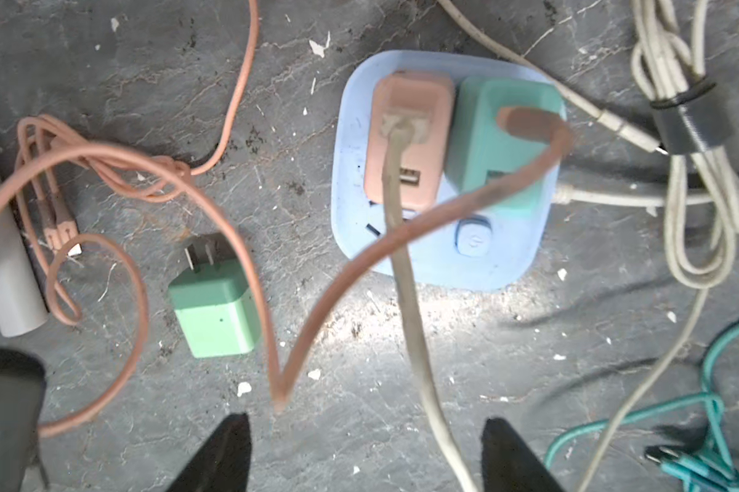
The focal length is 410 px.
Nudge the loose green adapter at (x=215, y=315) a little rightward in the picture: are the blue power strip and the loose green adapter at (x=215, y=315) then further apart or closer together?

closer together

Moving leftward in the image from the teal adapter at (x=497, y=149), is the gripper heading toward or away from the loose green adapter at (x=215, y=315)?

toward

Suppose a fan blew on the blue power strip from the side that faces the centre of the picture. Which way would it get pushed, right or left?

right

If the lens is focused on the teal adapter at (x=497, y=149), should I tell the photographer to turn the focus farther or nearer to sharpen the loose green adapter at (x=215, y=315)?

farther

